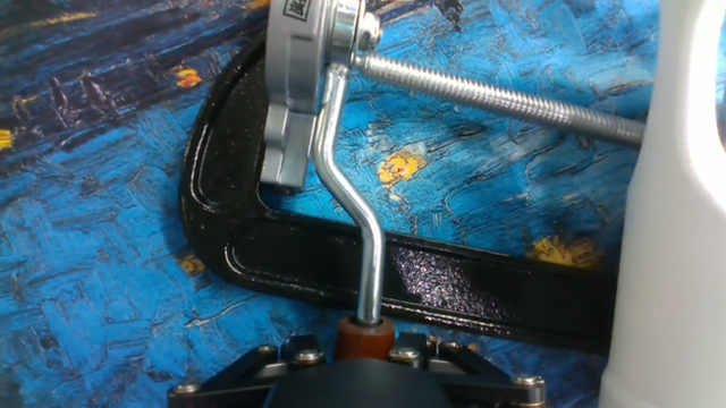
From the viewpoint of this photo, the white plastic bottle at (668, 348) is 208 mm away.
